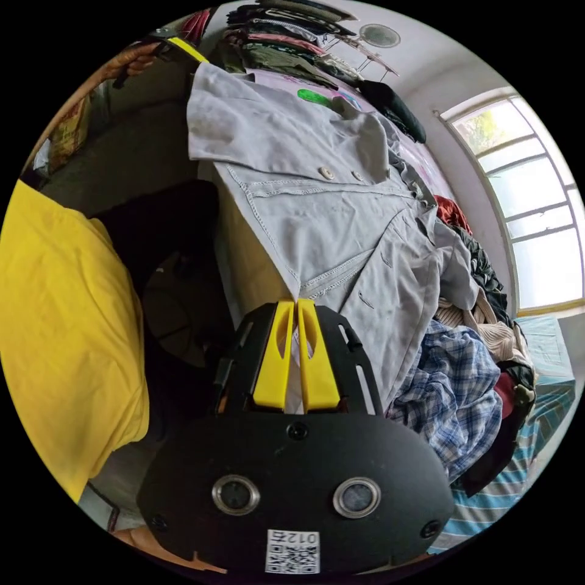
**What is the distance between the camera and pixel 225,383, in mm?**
62 mm.

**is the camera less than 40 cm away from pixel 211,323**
No.

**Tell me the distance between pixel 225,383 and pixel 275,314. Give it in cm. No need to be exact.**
5 cm.

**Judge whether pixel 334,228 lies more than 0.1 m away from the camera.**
Yes.

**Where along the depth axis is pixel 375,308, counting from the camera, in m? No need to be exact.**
0.22 m.

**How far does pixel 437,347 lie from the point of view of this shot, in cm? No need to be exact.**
26 cm.

